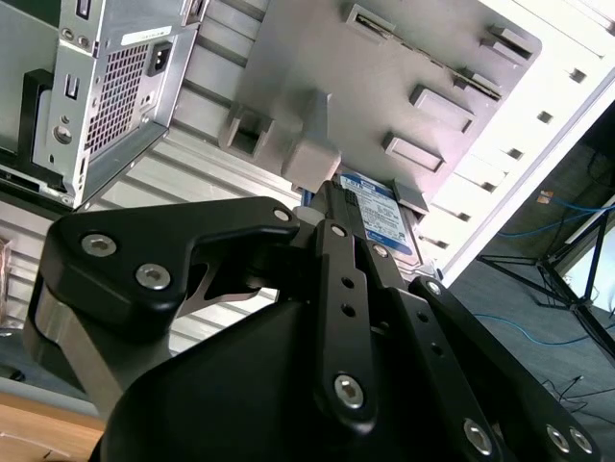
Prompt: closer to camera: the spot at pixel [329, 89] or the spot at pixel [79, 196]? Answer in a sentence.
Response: The closer one is the spot at pixel [79, 196].

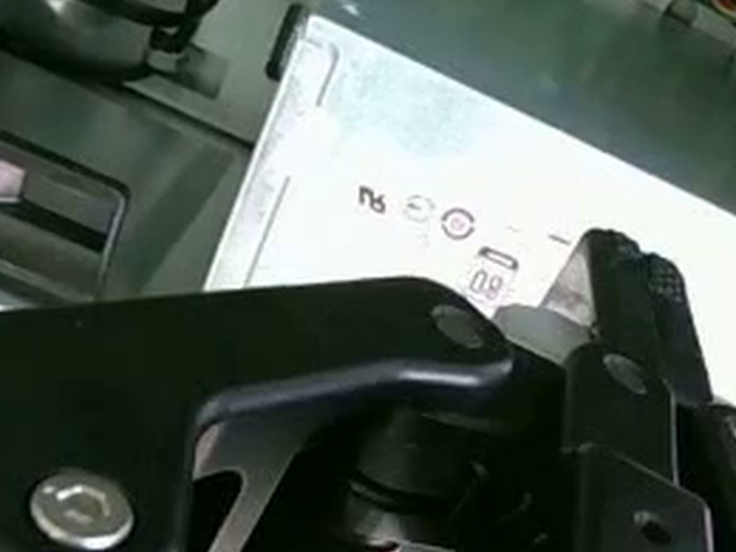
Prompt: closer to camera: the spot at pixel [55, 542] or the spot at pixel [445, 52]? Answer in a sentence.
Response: The closer one is the spot at pixel [55, 542].

